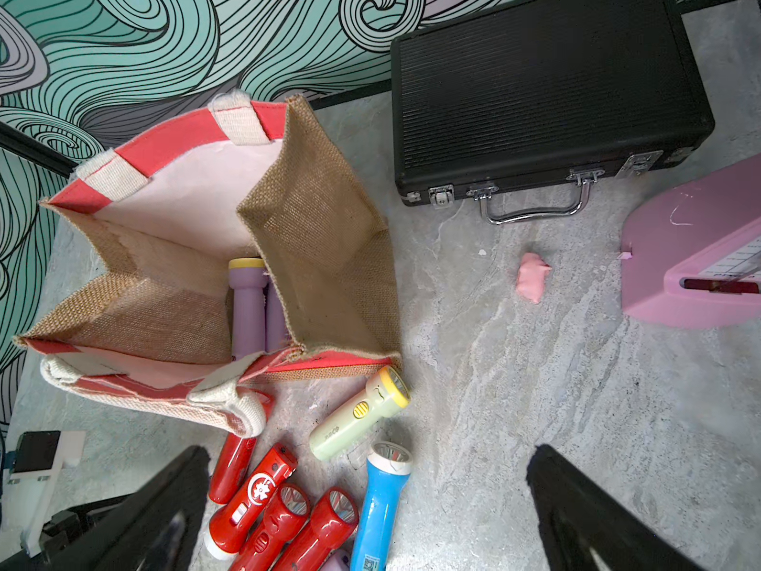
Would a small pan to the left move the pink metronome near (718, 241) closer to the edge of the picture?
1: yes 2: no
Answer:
1: yes
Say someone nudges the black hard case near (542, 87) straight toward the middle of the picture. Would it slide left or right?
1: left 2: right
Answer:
1: left
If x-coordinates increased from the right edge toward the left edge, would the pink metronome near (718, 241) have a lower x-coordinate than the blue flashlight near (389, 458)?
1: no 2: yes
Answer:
2: yes
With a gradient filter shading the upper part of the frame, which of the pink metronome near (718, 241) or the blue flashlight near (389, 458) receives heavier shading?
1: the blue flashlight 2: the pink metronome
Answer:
2: the pink metronome
